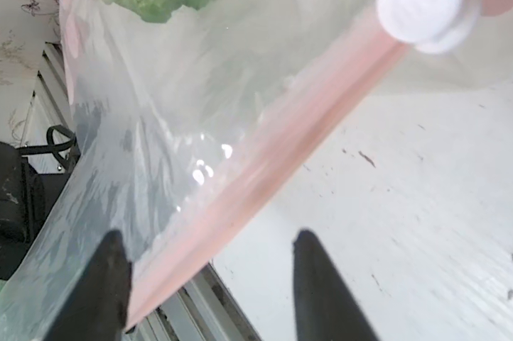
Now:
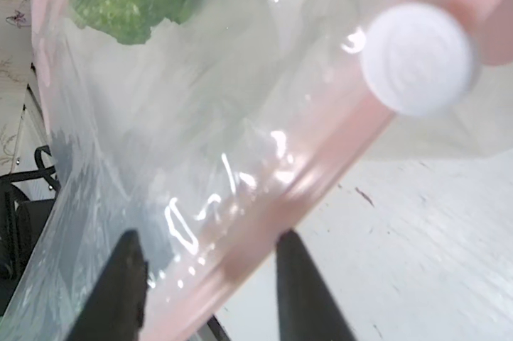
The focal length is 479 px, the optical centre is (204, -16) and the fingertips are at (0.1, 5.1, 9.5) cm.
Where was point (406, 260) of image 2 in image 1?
[404, 214]
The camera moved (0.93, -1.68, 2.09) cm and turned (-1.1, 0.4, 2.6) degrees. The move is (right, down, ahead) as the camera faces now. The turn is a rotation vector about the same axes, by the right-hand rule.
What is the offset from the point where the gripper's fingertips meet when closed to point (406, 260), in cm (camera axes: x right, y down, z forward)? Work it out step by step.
Same point in image 1: (404, 214)
Lens distortion: small
With the camera's turn undone = (404, 214) rotated by (1.1, -0.4, -2.6) degrees = (408, 193)
Disparity in y = 193 - 260 = -67 px
Pixels from centre = 193 - (-16) = 209 px
Depth = (focal length * move down - pixels from centre * move ahead) / disparity = (479 * (-1.68) - 209 * 2.09) / (-67) = (-804.72 - 436.81) / (-67) = -1241.53 / (-67) = 18.5 cm
Right of the camera ≈ 7.8 cm
Down from the camera ≈ 10.0 cm
Offset = (right, down, depth) - fingertips = (7.8, 10.0, 18.5) - (0.1, 5.1, 9.5) = (7.7, 4.9, 9.0) cm
If I closed now, would that point be between the fingertips? no
